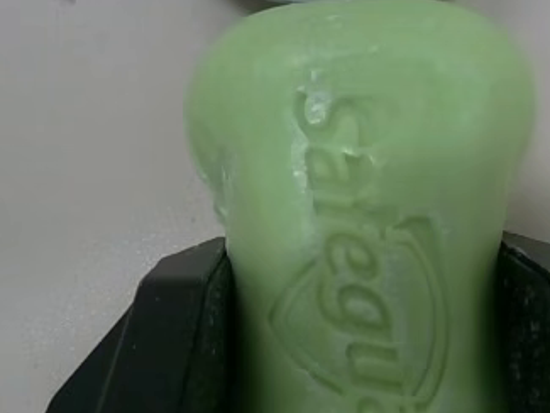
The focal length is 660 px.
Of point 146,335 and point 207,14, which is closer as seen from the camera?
point 146,335

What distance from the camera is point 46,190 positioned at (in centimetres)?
10.1

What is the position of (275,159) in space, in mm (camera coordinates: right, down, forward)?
(0, -6, 83)

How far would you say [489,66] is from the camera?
86 mm

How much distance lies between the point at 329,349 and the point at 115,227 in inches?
1.48

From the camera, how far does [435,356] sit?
79 millimetres

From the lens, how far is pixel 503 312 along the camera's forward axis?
84 mm

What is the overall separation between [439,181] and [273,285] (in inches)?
0.95

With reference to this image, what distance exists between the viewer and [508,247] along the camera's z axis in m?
0.085

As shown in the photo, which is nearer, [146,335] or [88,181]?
[146,335]

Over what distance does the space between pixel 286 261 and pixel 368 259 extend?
1.0 centimetres

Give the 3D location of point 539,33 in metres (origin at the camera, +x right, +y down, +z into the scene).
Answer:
(0.042, -0.027, 0.101)

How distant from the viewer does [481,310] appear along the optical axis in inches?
3.25

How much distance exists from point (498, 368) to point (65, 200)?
6.7 cm

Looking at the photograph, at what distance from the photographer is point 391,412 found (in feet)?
0.258

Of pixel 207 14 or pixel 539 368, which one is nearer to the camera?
pixel 539 368

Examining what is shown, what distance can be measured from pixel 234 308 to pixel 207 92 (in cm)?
3.1

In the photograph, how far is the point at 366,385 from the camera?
79 mm

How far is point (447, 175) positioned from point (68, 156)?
2.26 inches

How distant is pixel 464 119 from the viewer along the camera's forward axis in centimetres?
8.2

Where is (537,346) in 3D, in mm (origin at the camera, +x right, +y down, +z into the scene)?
(30, 16, 73)
